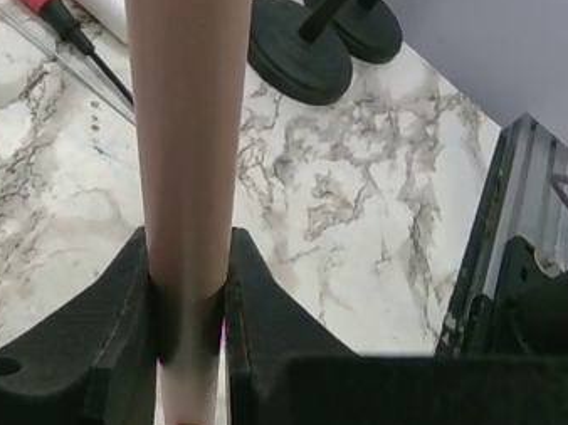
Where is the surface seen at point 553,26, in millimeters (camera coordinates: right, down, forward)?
(272, -189, 676)

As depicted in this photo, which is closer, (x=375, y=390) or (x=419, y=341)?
(x=375, y=390)

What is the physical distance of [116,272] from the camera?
11.3cm

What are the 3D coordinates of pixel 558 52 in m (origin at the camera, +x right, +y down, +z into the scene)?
(0.281, -0.165, 0.690)

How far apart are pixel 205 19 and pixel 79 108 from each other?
13.60 inches

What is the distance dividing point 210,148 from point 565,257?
0.607 metres

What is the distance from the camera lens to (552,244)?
630 millimetres

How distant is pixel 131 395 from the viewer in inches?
3.45

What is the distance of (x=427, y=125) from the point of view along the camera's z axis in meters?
0.623

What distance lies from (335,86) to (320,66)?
21 mm

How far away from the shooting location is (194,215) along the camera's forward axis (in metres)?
0.093

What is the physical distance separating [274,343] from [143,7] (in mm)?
44

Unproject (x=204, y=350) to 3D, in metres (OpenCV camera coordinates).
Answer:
(-0.015, 0.025, 0.121)

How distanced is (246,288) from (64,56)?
1.134ft

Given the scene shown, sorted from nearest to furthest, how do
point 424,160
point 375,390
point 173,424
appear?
point 375,390 < point 173,424 < point 424,160

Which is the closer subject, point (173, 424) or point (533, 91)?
point (173, 424)

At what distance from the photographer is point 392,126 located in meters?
0.585

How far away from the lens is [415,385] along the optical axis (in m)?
0.034

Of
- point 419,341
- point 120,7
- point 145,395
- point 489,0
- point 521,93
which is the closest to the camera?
point 145,395

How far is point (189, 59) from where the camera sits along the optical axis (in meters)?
0.071

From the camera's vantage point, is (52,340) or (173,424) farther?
(173,424)

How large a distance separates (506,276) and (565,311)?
82 millimetres

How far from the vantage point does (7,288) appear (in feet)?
1.005
